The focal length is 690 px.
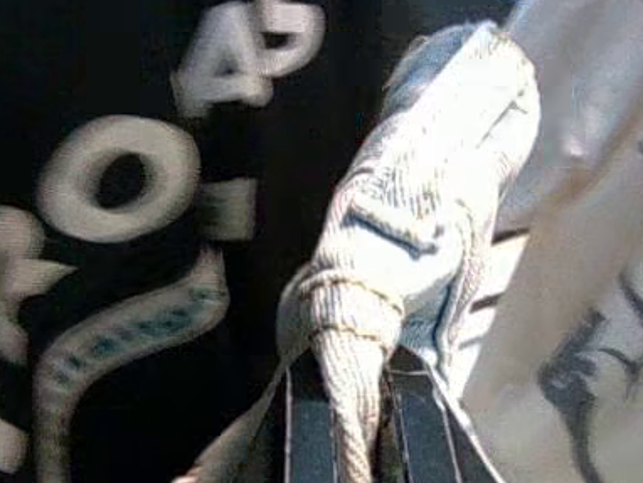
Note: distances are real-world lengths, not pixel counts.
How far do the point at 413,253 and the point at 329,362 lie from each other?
2.3cm

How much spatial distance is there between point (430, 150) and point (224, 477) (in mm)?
60

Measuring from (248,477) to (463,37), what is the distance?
99 millimetres

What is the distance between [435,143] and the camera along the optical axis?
11.3 cm

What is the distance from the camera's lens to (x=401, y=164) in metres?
0.108

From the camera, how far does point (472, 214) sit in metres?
0.108

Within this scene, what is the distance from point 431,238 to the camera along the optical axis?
4.01 inches

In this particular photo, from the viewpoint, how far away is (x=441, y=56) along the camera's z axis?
132mm

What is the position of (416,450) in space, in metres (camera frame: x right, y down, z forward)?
(0.011, 0.024, 0.079)

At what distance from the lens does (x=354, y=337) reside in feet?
0.291

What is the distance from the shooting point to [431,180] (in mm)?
108

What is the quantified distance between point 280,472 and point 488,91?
83mm

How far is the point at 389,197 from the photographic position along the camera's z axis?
4.09 inches

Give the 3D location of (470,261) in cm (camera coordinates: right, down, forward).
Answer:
(2.3, 0.3, 10.5)

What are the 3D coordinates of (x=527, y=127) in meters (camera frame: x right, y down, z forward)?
(0.039, -0.022, 0.130)

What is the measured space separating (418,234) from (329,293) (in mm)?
19

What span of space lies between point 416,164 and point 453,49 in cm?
3.7

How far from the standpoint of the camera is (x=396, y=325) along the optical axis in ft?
0.310
